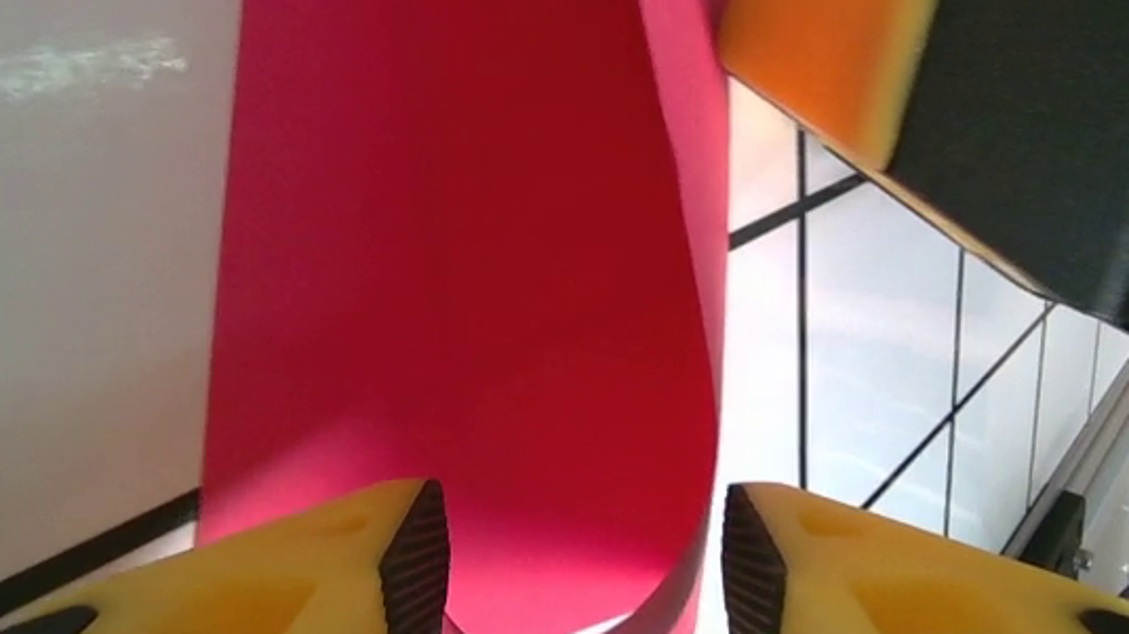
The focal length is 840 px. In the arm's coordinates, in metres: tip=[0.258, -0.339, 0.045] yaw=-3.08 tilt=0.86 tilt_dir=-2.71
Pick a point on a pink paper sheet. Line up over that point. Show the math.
Pink paper sheet: pixel (477, 236)
Spot straight below the gripper: (408, 431)
Gap right in the image: about 0.012 m
Gap up in the image: about 0.026 m
Image right, in the arm's axes = (cos(yaw), sin(yaw)) = (cos(-3.08), sin(-3.08)) = (-0.998, -0.062)
Image up, in the arm's axes = (-sin(yaw), cos(yaw)) = (0.062, -0.998)
Move = gap right * image right + gap up * image up = 0.012 * (-0.998, -0.062) + 0.026 * (0.062, -0.998) = (-0.010, -0.027) m
New position = tip + move = (0.258, -0.339) + (-0.010, -0.027) = (0.248, -0.366) m
Length of the move = sqrt((-0.010)^2 + (-0.027)^2) = 0.029 m
Lined up to begin with (within 0.02 m)? 0.029 >= 0.02, so no
